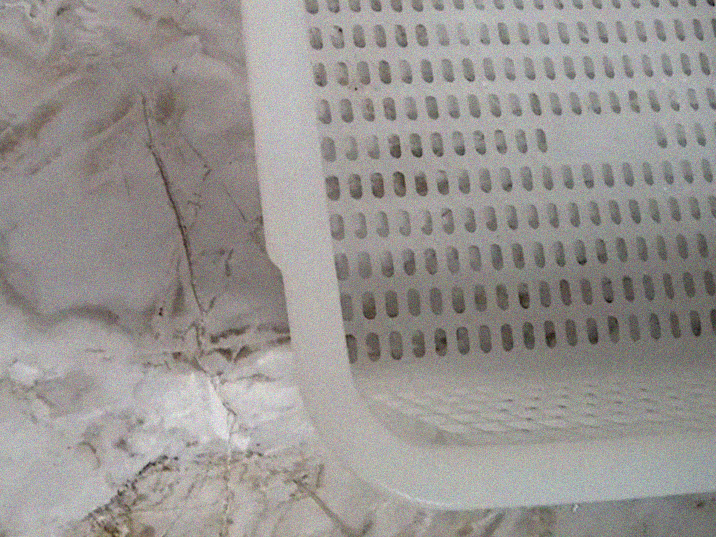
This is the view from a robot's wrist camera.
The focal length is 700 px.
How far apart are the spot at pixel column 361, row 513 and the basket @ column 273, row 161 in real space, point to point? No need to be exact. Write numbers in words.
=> Fifteen centimetres
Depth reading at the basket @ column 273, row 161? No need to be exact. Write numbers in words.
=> Eighteen centimetres
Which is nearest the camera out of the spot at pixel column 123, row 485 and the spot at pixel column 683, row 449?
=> The spot at pixel column 683, row 449
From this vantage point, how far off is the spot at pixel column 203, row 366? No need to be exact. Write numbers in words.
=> Twenty-seven centimetres
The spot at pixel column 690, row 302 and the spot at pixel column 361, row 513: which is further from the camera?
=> The spot at pixel column 690, row 302
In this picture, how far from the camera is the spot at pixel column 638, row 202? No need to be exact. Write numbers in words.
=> Thirty-four centimetres
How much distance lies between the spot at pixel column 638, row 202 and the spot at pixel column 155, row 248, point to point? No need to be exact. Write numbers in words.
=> Twenty-one centimetres
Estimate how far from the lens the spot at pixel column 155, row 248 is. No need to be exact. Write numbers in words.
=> Twenty-seven centimetres
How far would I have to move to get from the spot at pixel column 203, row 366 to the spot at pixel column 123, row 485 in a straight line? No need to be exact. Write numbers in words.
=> Five centimetres
